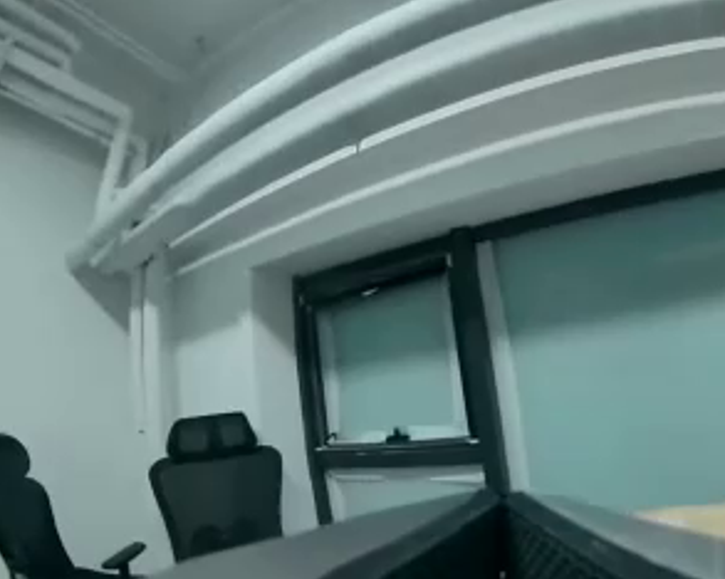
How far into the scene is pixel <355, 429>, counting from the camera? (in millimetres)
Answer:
It's roughly 1801 mm from the lens.
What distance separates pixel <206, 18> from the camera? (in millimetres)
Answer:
I'd estimate 2083 mm.
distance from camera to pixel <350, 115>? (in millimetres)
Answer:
Approximately 1138 mm.
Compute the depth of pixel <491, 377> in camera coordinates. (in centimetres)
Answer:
About 135.3 cm from the camera.
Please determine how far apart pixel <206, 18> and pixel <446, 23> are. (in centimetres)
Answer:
200.7 cm
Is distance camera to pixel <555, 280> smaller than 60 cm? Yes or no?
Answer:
No.
